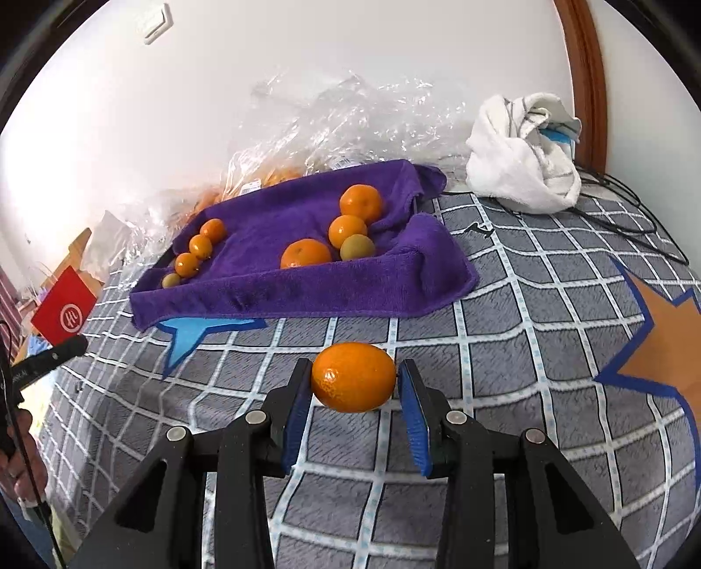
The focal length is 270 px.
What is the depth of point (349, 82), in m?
0.355
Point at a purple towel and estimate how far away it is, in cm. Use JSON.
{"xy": [419, 269], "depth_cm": 16.3}
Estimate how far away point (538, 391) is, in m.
0.105
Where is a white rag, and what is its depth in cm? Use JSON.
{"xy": [515, 164], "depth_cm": 19.5}
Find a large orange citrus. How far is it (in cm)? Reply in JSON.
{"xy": [354, 376], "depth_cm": 10.3}
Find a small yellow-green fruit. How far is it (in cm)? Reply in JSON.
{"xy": [356, 245], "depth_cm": 20.3}
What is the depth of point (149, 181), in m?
0.506
